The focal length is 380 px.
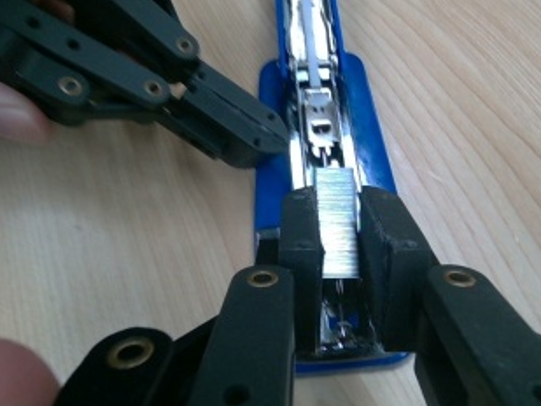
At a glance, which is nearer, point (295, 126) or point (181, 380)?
point (181, 380)

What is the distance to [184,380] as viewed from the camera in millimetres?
64

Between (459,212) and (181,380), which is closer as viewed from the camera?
(181,380)

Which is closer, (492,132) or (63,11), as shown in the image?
(63,11)

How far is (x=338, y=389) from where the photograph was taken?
0.129 meters

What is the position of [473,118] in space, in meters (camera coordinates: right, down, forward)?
(0.091, -0.038, 0.162)

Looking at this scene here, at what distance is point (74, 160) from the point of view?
0.180m

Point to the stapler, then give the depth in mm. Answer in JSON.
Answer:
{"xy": [328, 123], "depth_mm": 135}

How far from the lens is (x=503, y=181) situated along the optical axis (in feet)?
0.489

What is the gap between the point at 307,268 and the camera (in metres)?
0.074

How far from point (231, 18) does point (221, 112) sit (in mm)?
102

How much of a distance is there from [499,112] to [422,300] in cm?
13.3

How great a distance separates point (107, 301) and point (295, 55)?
121 mm

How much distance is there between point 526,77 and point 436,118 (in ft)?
0.162

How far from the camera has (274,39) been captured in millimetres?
196

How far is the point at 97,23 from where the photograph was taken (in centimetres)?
13.2

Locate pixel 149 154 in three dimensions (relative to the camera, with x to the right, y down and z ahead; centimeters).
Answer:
(-5.4, -2.2, 17.6)

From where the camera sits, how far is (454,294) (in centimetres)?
6.3
